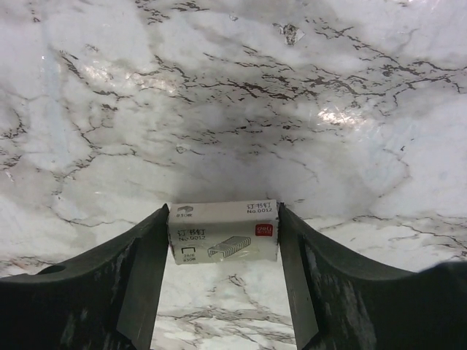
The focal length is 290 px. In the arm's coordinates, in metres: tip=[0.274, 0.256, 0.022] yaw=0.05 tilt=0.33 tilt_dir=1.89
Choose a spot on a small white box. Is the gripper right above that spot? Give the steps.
Small white box: at (208, 232)
Going straight down, the gripper lands at: (223, 214)
Error right in the picture ≈ -0.006 m
Error up in the picture ≈ -0.001 m
Picture right, in the arm's axes = (cos(yaw), sin(yaw)) = (cos(0.05), sin(0.05)) = (0.999, 0.050)
Picture up, in the arm's axes = (-sin(yaw), cos(yaw)) = (-0.050, 0.999)
Move = error right * picture right + error up * picture up = -0.006 * (0.999, 0.050) + (-0.001) * (-0.050, 0.999) = (-0.006, -0.001) m
Target = tip + move = (0.274, 0.256) + (-0.006, -0.001) = (0.268, 0.255) m
Distance to move = sqrt((-0.006)^2 + (-0.001)^2) = 0.006 m
Lined up (within 0.02 m)? 0.006 < 0.02, so yes
